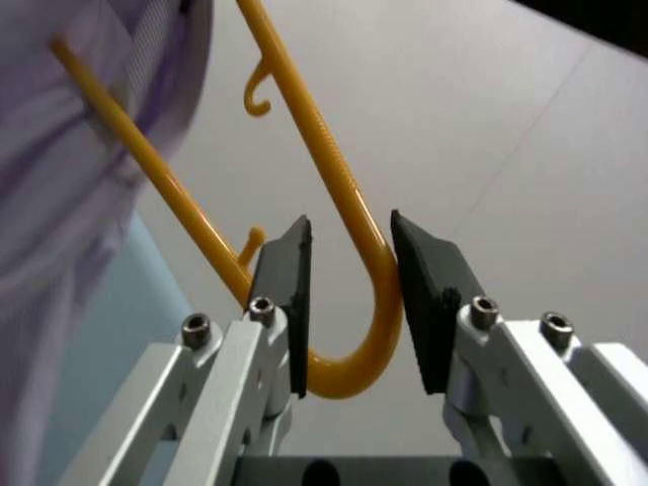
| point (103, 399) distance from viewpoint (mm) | 664 |
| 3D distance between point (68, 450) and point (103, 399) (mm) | 84 |
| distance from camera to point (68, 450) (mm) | 627 |
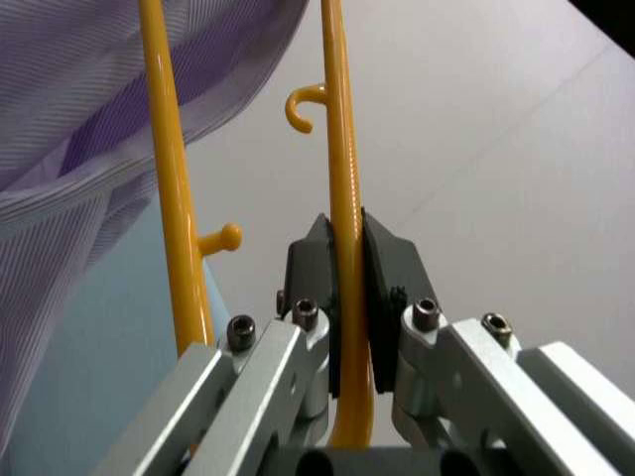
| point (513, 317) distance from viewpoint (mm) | 735 |
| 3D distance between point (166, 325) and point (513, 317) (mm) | 755 |
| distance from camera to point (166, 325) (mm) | 620 |
